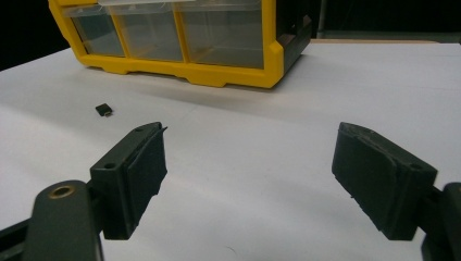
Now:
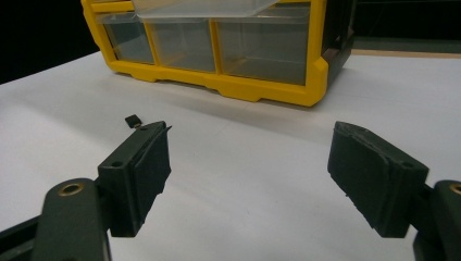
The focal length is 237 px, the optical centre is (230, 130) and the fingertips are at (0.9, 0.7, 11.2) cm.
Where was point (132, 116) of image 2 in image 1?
[103, 105]
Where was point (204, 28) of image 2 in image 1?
[171, 20]
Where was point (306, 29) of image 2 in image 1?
[260, 15]
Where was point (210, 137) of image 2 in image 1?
[178, 120]
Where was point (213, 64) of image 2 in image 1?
[181, 53]
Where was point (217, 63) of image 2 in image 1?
[184, 52]
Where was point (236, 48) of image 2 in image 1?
[203, 38]
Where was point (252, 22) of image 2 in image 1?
[212, 10]
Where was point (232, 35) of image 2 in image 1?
[198, 25]
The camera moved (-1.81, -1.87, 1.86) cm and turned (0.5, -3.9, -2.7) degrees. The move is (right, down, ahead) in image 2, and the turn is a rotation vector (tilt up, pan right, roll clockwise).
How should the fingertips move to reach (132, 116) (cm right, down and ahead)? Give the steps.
Same point in image 1: (103, 105)
Lens distortion: small
Without the rotation = (103, 105) rotated by (-0.5, 3.9, 2.7) degrees = (124, 102)
Disparity in y = 102 − 116 = -14 px
Pixels from centre = 102 − 130 = -28 px
Depth = (focal length × move down − pixels from centre × move ahead) ÷ disparity = (237 × (-1.87) − (-28) × 1.86) ÷ (-14) = (-443.19 − (-52.08)) ÷ (-14) = -391.11 ÷ (-14) = 27.9 cm
Right of the camera = (x − centre x) × depth ÷ focal length = (132 − 230) × 27.9 ÷ 237 = -11.5 cm
Down from the camera = (y − centre y) × depth ÷ focal length = (116 − 130) × 27.9 ÷ 237 = -1.6 cm
From the fingertips = (right, down, depth) − fingertips = (-11.5, -1.6, 27.9) − (0.9, 0.7, 11.2) = (-12.4, -2.3, 16.7) cm
Is that point where the fingertips would close? no
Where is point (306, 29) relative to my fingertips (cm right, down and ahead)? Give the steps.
Same point in image 1: (260, 15)
Lens distortion: small
Without the rotation = (260, 15) rotated by (-0.5, 3.9, 2.7) degrees = (282, 18)
Disparity in x = 282 − 306 = -24 px
Pixels from centre = 282 − 230 = 52 px
Depth = (focal length × move right − pixels from centre × move ahead) ÷ disparity = (237 × (-1.81) − 52 × 1.86) ÷ (-24) = (-428.97 − 96.72) ÷ (-24) = -525.69 ÷ (-24) = 21.9 cm
Right of the camera = (x − centre x) × depth ÷ focal length = (306 − 230) × 21.9 ÷ 237 = 7.0 cm
Down from the camera = (y − centre y) × depth ÷ focal length = (29 − 130) × 21.9 ÷ 237 = -9.3 cm
From the fingertips = (right, down, depth) − fingertips = (7.0, -9.3, 21.9) − (0.9, 0.7, 11.2) = (6.1, -10.0, 10.7) cm
Is that point where the fingertips would close? no
